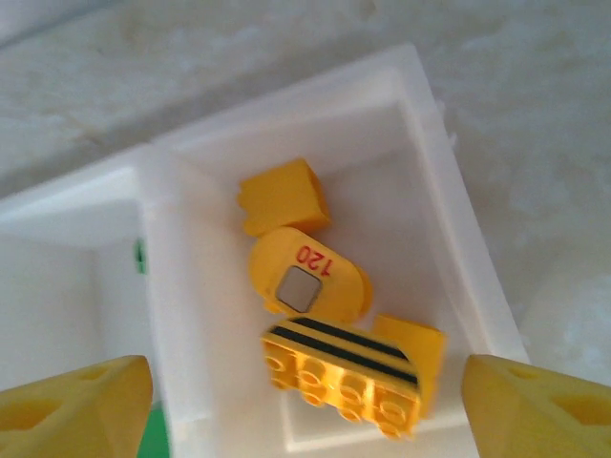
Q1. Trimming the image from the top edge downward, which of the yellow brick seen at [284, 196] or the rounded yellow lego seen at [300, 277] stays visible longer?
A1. the rounded yellow lego

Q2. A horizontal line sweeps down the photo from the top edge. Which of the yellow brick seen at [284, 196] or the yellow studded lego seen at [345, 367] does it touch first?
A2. the yellow brick

